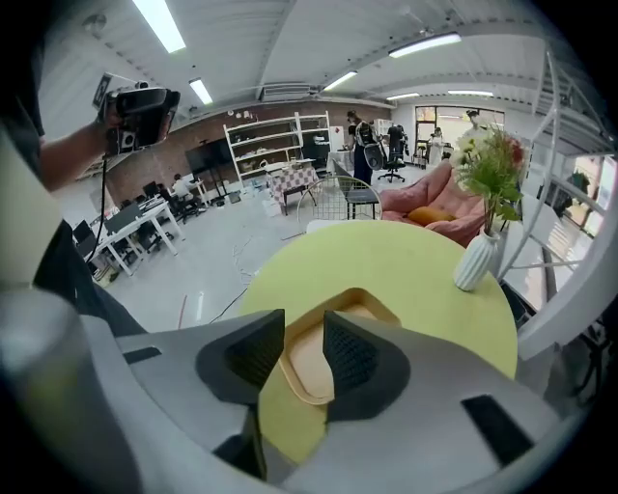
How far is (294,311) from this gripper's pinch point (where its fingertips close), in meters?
0.176

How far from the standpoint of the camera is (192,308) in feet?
3.559

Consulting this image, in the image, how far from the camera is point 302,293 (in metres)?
0.293

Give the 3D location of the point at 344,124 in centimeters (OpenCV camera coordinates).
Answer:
(140.0, -409.9, 421.8)

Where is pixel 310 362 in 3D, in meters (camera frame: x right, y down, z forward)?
(0.009, 0.177, 0.179)

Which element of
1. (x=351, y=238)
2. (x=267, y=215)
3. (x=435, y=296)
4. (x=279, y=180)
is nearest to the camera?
(x=435, y=296)

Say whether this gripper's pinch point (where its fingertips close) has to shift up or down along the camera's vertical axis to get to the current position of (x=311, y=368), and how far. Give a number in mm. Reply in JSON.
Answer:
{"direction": "down", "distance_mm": 129}

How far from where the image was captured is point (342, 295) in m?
0.228

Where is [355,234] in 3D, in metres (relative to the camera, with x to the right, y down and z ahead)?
(0.156, -0.022, 0.428)

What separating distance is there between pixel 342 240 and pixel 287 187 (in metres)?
1.927

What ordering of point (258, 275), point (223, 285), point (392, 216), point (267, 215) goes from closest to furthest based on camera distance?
1. point (258, 275)
2. point (392, 216)
3. point (223, 285)
4. point (267, 215)

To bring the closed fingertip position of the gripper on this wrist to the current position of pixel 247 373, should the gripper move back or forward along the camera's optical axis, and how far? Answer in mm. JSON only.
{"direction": "back", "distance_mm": 45}

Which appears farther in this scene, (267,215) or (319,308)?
(267,215)

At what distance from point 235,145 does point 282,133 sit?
1.427 metres

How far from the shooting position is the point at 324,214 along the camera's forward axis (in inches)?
87.87

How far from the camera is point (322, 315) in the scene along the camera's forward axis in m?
0.225

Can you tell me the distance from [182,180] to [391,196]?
15.229 ft

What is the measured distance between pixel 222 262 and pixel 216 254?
10.42 inches

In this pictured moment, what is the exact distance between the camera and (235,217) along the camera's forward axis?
2.709 meters

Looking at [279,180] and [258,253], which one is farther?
[279,180]

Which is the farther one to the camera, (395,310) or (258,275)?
(258,275)

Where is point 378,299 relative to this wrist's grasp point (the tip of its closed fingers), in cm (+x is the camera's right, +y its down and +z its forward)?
(12.0, 3.5, 9.5)

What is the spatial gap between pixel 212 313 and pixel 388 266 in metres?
1.328

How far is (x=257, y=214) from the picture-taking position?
103.63 inches

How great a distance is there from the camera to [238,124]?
10.851ft

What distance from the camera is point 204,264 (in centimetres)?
160.7

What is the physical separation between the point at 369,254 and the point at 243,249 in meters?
1.686
